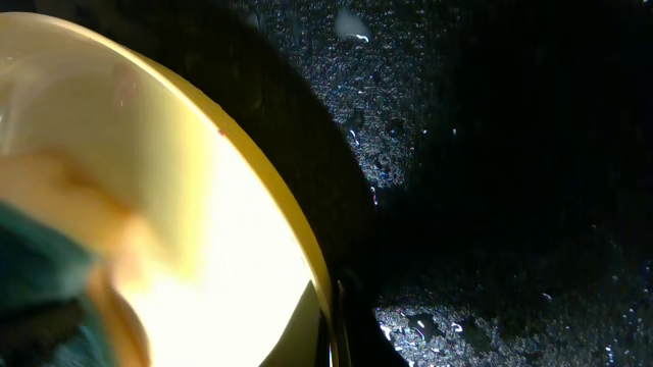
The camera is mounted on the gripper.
How far into the scene is the spot at pixel (279, 270), counting from the camera? Answer: Approximately 10.1 cm.
How far back from the lens is the tray seen at (490, 153)? Answer: About 7.1 cm.
How far is the spot at pixel (262, 83) from where the picture was taken? Answer: 8.6 cm from the camera.
what is distance of the spot at pixel (156, 72) to the camera Answer: Around 9.7 cm.
How much is the distance from the tray seen at (490, 153) to the spot at pixel (178, 43)? Answer: Approximately 8.6 cm.
The spot at pixel (600, 238) vs the spot at pixel (340, 214): is the first one nearer the camera? Answer: yes
camera to the spot at pixel (225, 348) distance pls Answer: About 12.5 cm.
So is the spot at pixel (178, 43) further from the camera than 4 cm, would you say? Answer: yes
